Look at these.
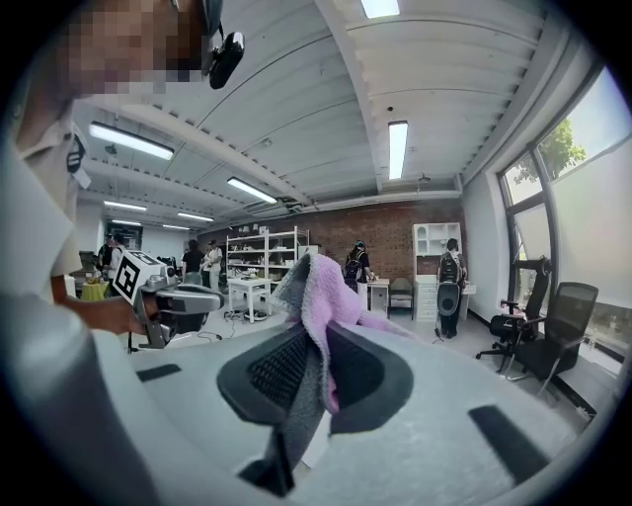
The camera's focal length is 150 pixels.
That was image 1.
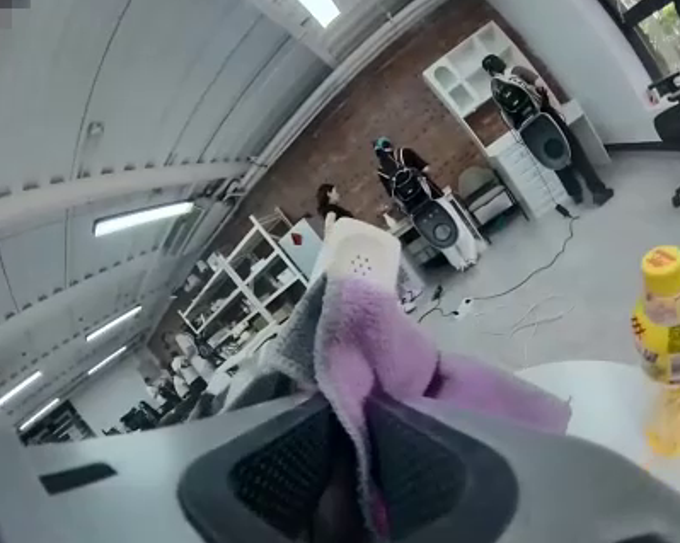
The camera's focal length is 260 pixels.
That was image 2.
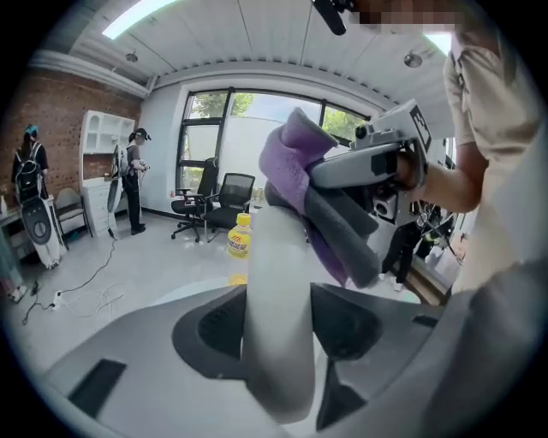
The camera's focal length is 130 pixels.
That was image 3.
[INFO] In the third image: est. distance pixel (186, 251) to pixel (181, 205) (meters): 0.66
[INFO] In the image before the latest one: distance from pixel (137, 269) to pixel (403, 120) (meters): 4.91
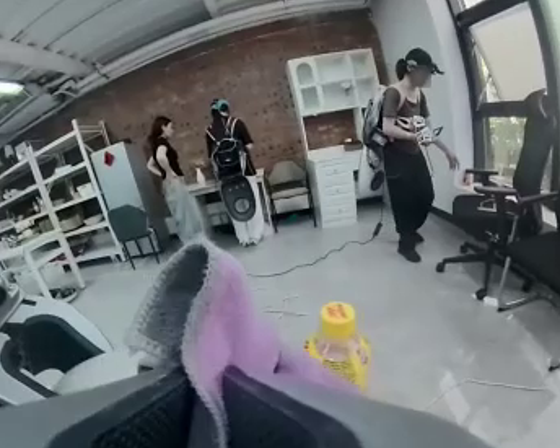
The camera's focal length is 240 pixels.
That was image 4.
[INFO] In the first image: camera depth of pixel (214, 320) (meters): 2.50
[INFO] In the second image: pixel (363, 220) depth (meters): 3.54
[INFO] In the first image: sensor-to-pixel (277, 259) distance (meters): 4.34
